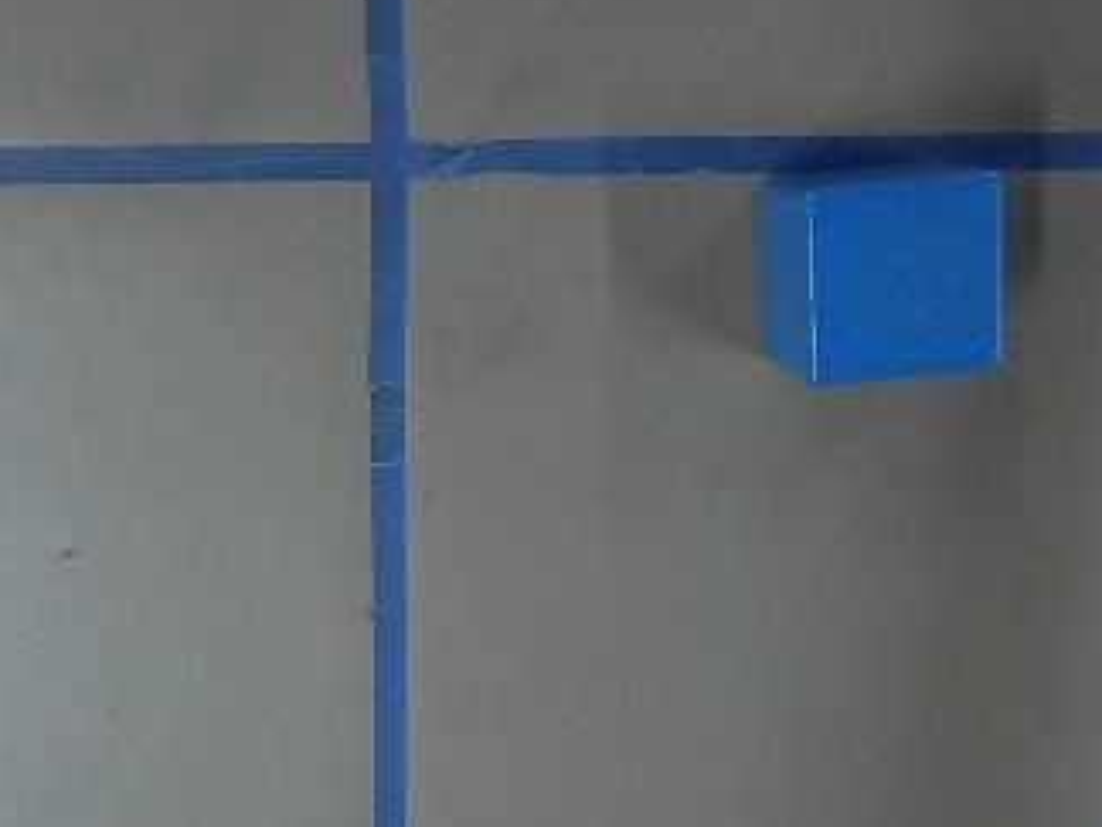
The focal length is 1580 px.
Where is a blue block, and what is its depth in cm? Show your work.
Location: (882, 267)
Edge pixels: (763, 277), (1001, 277)
Size in pixels = 1001 - 763 = 238 px
Actual size ~ 6.0 cm
Distance = focal length * actual size / size in pixels = 1580 * 6.0 / 238 = 39.8 cm
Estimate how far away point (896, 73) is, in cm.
42.6
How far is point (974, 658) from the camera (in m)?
0.48
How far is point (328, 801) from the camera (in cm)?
48.6
